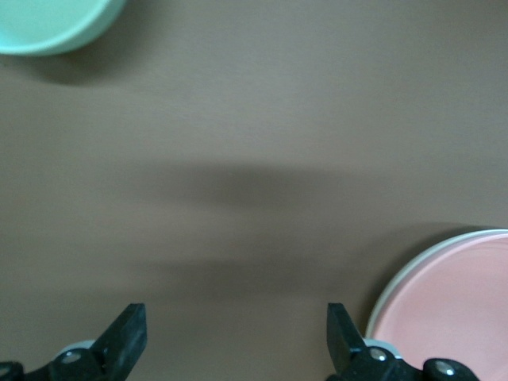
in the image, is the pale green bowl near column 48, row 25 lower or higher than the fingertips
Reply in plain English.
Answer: The pale green bowl near column 48, row 25 is higher in the image.
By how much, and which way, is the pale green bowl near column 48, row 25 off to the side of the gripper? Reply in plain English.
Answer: The lateral offset of the pale green bowl near column 48, row 25 from the gripper fingertips is 0.123 m to the left.
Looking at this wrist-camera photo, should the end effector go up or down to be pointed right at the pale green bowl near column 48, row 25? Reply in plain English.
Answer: In the wrist camera frame, the gripper points at the pale green bowl near column 48, row 25 by going up.
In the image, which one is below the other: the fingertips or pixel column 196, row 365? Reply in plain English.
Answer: In the image, pixel column 196, row 365 is below the fingertips.
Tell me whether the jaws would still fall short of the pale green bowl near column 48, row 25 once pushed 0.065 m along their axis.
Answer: no
